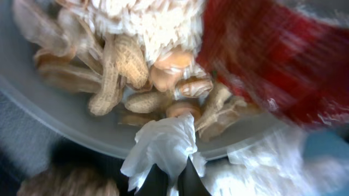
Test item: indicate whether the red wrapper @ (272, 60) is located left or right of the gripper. right
